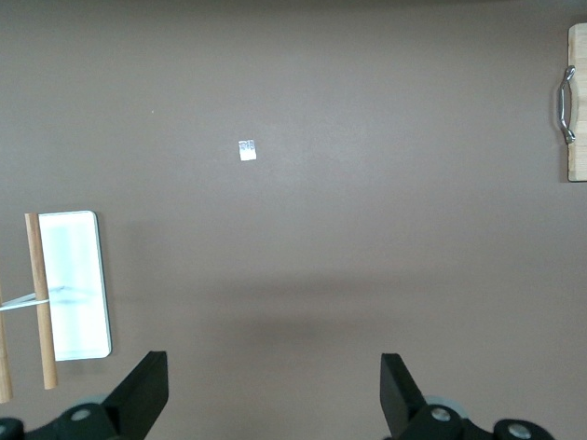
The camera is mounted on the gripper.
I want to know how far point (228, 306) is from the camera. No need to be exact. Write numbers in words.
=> Fifty-nine centimetres
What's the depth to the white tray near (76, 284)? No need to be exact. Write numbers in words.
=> Fifty-nine centimetres
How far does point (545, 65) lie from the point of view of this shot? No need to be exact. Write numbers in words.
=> Fifty-six centimetres
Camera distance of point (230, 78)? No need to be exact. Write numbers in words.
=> Fifty-seven centimetres
